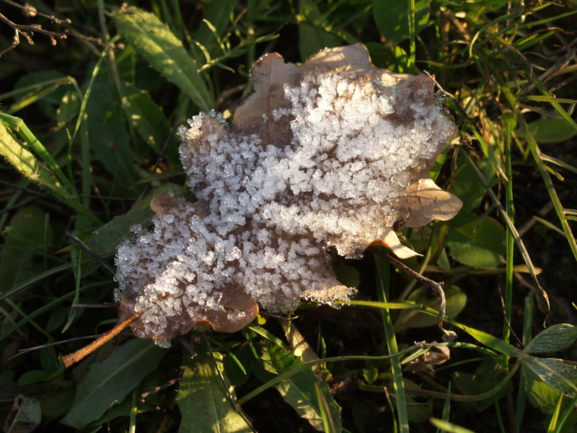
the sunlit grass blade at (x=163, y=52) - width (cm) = 1.0
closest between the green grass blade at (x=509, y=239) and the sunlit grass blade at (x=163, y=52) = green grass blade
